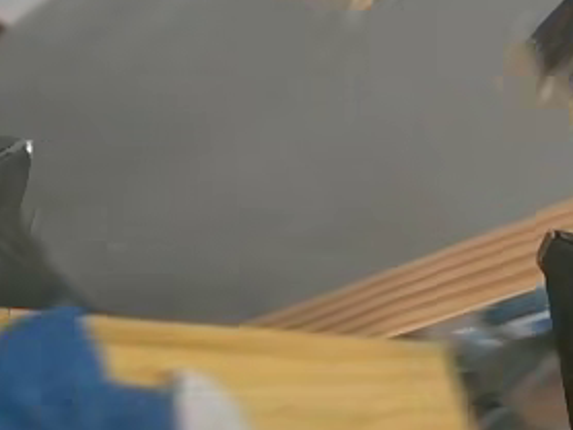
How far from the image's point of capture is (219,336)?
1.385 feet

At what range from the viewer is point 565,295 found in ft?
0.351

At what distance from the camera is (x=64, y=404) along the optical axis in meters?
0.322

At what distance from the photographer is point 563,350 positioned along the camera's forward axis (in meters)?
0.106

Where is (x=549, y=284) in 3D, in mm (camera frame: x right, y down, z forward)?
(35, 9, 111)

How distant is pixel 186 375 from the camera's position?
376 mm

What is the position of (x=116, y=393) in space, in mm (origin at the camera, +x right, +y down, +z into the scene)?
(-71, 75, 343)

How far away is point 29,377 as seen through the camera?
31.7cm

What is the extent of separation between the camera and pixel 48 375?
0.324 m

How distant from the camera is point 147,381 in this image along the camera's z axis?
36.3 centimetres

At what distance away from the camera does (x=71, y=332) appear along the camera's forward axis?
34.1 cm
